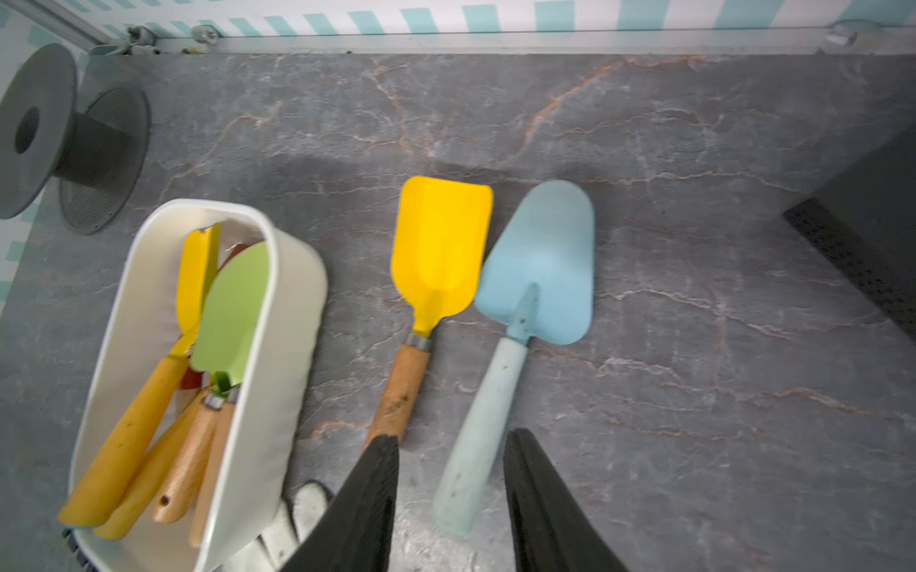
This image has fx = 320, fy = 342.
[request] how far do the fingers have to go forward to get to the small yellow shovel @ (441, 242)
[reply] 149 millimeters
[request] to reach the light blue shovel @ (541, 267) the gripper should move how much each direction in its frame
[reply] right 56 millimeters / up 2 millimeters / forward 122 millimeters
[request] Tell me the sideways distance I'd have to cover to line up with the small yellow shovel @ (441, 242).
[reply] left 8 millimeters
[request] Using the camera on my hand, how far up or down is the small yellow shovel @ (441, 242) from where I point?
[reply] up 8 millimeters
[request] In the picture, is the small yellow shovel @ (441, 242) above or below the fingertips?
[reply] above
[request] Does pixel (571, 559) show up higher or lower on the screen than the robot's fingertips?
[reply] lower
